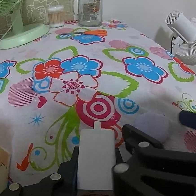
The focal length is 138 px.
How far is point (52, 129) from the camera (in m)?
0.145
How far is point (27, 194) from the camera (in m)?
0.061
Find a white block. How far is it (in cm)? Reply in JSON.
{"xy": [96, 158], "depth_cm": 8.6}
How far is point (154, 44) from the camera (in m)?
0.299
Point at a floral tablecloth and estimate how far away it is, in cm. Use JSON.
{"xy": [138, 98], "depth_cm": 17.5}
